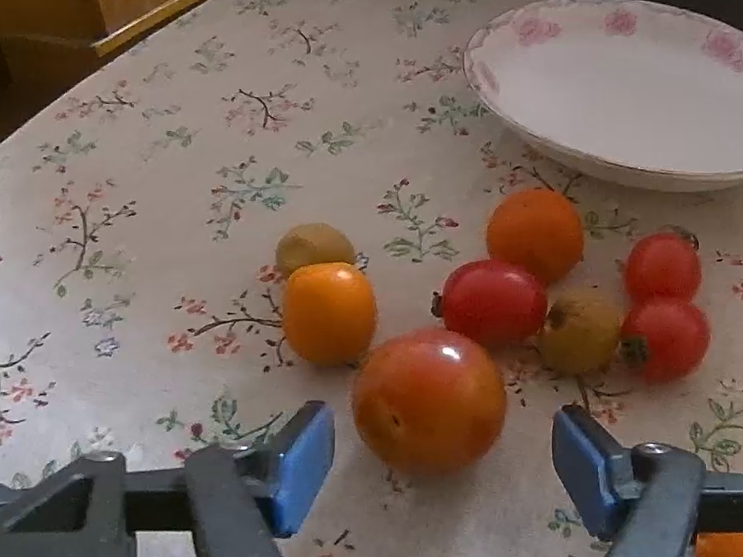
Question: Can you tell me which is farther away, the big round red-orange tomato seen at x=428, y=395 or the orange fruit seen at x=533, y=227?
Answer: orange fruit

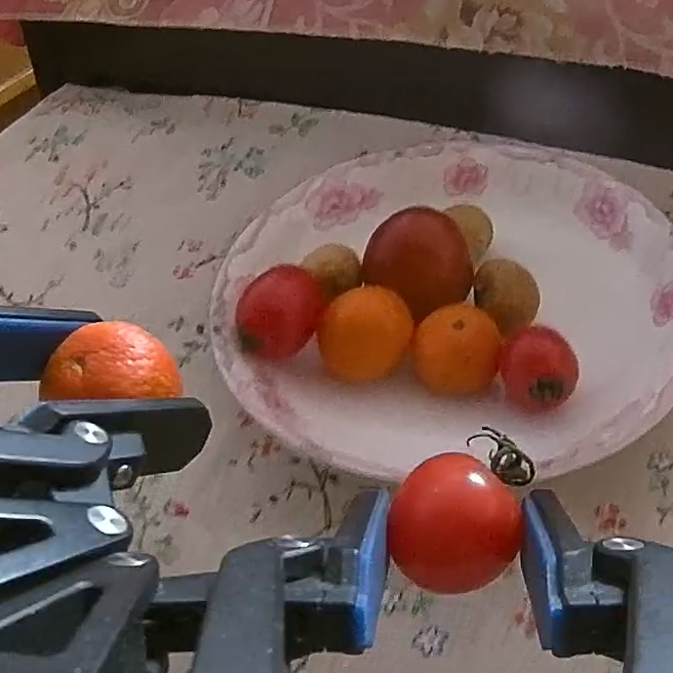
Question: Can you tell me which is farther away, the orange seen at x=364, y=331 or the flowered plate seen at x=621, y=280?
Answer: flowered plate

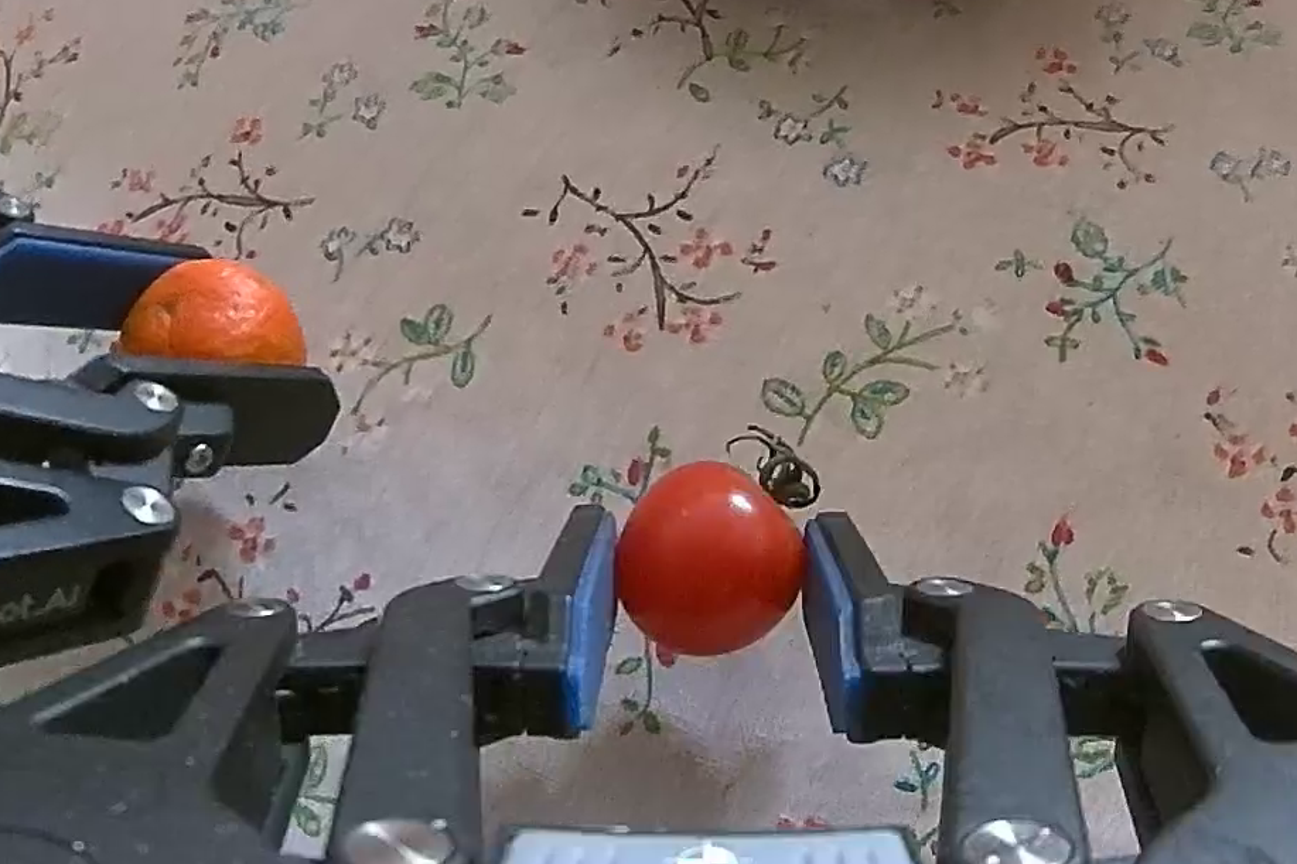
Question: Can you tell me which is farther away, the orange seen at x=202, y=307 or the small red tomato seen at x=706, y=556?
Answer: orange

